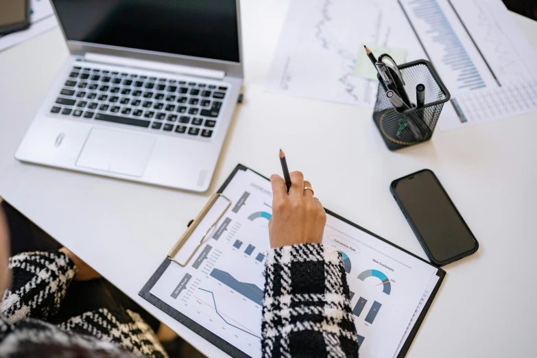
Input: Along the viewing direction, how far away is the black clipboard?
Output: I'd say 0.613 m.
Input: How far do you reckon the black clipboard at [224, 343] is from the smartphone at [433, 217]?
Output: About 0.301 m.
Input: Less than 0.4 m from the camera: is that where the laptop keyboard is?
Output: no
